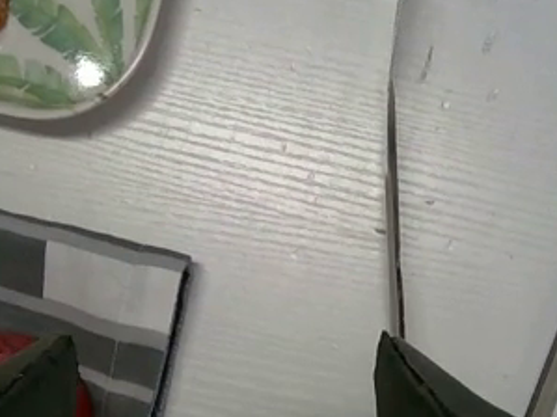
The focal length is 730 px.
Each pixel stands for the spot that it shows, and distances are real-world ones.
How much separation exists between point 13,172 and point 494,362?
0.212 metres

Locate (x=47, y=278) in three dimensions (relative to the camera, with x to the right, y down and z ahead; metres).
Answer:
(-0.093, 0.028, 0.291)

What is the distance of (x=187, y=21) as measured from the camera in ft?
1.014

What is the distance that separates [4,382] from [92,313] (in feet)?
0.586

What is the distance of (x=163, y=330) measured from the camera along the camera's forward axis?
278 mm

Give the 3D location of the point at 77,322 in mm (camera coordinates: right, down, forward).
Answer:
(-81, 46, 288)

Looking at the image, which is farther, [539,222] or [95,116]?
[95,116]

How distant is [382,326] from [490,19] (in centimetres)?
12.9

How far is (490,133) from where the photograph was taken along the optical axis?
0.292 m

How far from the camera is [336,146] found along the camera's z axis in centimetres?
29.7

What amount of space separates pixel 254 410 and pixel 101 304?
74 millimetres

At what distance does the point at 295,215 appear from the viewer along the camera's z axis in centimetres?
29.5

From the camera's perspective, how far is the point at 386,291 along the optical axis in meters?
0.287

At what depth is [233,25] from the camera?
308 millimetres

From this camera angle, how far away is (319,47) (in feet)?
0.994

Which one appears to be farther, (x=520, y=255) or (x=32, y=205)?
(x=32, y=205)

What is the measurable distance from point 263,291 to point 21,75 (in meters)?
0.138

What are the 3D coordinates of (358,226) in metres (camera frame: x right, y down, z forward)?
(0.032, 0.008, 0.292)

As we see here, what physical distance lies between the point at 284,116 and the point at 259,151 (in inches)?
0.68

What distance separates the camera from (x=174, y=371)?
291 mm
